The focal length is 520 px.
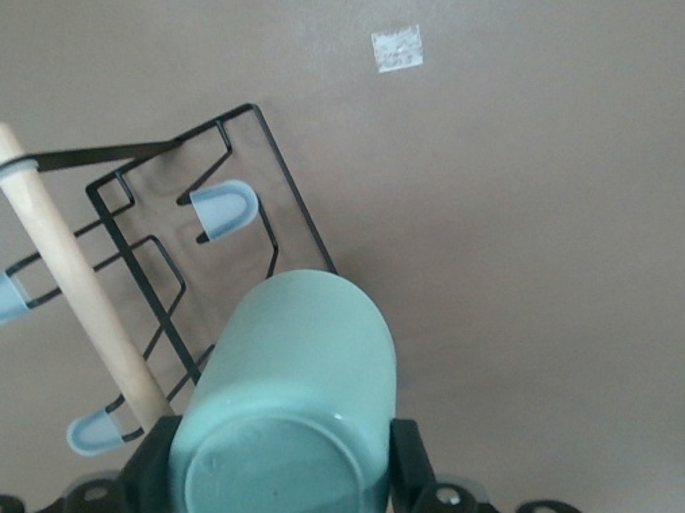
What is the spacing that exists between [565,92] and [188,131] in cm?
24.3

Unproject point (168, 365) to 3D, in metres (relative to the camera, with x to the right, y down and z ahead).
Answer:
(-0.131, 0.081, 0.387)

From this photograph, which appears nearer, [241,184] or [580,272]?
[241,184]

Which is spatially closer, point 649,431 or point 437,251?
point 437,251

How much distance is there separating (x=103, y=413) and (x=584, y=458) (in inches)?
13.40

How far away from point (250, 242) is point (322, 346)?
0.23 m

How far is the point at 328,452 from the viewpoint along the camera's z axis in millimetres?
123

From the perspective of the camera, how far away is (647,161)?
1.112ft

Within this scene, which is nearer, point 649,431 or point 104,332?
point 104,332

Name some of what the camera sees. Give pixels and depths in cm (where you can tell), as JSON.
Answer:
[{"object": "rod", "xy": [66, 265], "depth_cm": 18.4}, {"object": "green cup", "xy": [295, 400], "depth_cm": 12.3}, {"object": "wire holder", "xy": [281, 218]}]

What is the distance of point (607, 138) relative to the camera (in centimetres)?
33.7

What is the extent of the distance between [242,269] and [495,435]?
22.3cm

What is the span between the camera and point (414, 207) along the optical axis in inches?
13.86

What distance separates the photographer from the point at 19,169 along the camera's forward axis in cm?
17.8

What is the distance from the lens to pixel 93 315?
0.616ft

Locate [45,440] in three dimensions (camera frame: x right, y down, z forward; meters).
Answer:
(-0.238, 0.148, 0.409)

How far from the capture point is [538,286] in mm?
363

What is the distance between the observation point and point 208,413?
0.13m
